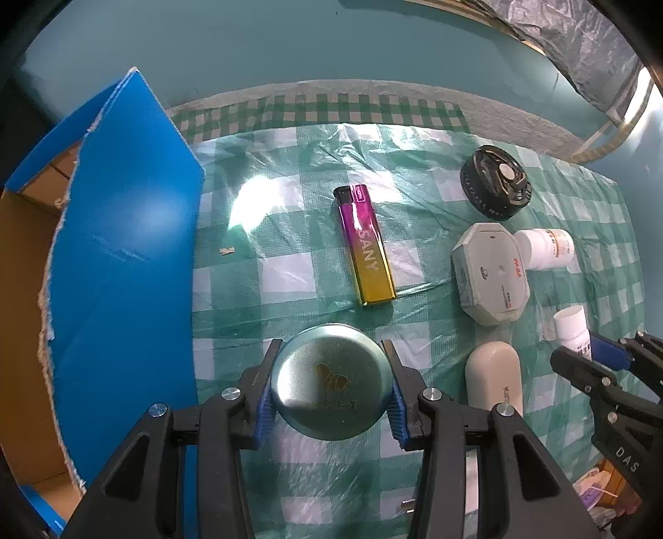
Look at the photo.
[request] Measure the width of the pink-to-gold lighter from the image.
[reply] about 21 mm
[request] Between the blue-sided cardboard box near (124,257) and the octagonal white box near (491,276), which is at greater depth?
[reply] the octagonal white box
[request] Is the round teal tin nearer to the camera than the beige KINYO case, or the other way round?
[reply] the round teal tin
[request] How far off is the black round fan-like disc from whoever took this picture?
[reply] about 144 mm
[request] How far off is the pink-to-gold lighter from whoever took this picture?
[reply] about 150 mm
